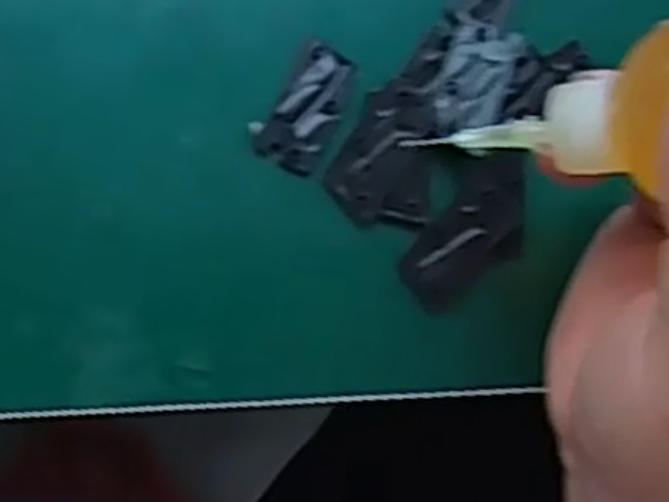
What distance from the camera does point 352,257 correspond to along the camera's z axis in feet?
0.981

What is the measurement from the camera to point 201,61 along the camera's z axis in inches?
11.57

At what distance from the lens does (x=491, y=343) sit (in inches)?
11.92

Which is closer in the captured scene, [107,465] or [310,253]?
[310,253]

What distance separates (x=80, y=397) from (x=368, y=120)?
0.338 ft

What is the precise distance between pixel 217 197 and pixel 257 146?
1.7 centimetres

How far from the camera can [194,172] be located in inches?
11.49

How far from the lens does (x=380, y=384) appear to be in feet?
0.980

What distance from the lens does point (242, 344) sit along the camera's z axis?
0.957 ft

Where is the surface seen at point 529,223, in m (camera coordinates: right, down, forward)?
(0.051, -0.007, 0.302)

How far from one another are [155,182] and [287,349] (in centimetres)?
5.5

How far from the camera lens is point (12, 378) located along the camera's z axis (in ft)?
0.924

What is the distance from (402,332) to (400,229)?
0.089ft

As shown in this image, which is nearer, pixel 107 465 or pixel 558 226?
pixel 558 226

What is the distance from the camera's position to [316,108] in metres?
0.298

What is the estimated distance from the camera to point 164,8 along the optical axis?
29.3cm

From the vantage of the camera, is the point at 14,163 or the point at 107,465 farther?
the point at 107,465

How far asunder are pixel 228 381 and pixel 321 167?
6.1 centimetres

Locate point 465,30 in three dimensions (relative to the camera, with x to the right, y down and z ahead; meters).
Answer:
(0.035, -0.059, 0.304)

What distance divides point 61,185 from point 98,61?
0.111 feet

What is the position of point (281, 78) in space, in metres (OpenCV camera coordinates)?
(-0.014, -0.045, 0.297)
